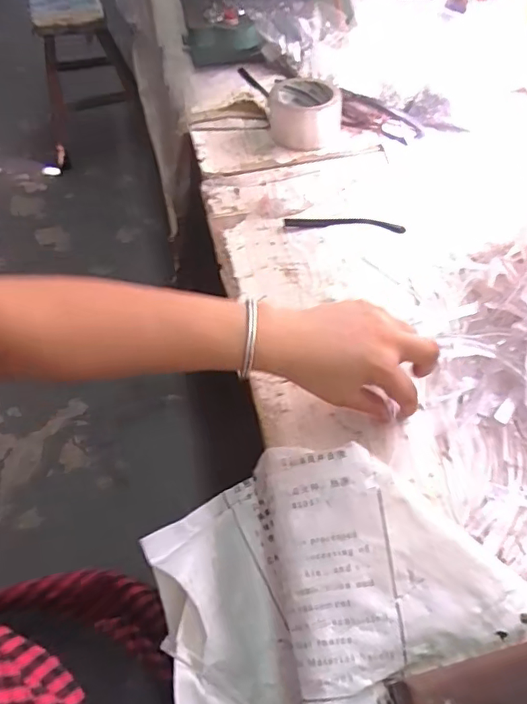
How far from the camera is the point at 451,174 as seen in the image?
717mm

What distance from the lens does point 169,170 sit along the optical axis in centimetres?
141.0

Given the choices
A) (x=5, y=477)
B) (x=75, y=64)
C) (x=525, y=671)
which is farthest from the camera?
(x=75, y=64)

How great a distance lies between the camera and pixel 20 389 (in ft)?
5.37

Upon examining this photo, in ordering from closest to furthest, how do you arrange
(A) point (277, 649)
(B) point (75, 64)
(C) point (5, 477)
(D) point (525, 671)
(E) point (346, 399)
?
(D) point (525, 671) < (E) point (346, 399) < (A) point (277, 649) < (C) point (5, 477) < (B) point (75, 64)

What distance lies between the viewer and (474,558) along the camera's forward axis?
377 millimetres

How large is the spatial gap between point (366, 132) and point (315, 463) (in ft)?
1.87

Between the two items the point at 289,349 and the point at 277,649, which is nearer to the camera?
the point at 289,349

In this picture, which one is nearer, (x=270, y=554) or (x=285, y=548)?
(x=285, y=548)

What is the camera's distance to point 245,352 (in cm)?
41.1

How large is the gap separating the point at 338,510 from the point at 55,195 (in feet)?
7.79

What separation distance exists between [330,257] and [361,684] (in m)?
0.43

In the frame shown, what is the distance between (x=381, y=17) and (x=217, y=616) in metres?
0.91

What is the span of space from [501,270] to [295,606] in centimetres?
40.7

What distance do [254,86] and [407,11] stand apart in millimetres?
280

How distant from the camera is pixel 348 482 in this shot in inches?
16.22

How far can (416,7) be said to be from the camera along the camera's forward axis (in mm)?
829

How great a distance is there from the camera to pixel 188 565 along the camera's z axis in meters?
0.44

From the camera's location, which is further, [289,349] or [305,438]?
[305,438]

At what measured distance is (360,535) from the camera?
0.39 m

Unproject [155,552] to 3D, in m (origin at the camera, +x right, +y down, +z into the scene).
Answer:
(-0.088, 0.168, 0.453)

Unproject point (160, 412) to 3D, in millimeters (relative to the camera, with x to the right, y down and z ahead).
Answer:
(-311, 189, 1670)

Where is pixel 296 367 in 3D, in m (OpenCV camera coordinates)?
(0.028, 0.013, 0.420)
